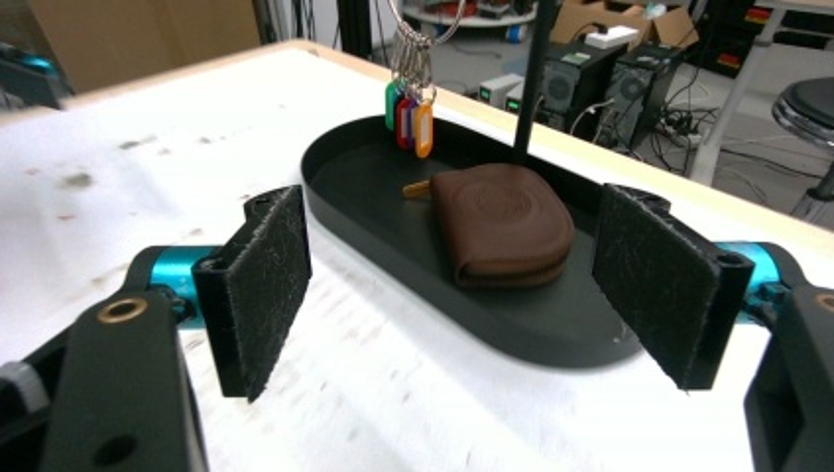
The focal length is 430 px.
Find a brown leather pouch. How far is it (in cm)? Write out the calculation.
Position in the image: (502, 227)
Opposite edges: (443, 237), (569, 214)
Span in pixels = sqrt((569 - 443)**2 + (237 - 214)**2) = 128 px
Actual span ~ 8.6 cm
Depth = focal length * actual span / span in pixels = 430 * 8.6 / 128 = 28.9 cm
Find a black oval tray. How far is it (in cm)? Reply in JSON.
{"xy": [343, 177], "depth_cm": 37.0}
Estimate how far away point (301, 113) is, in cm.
47.3
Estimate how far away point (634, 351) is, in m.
0.232
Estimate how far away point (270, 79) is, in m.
0.550
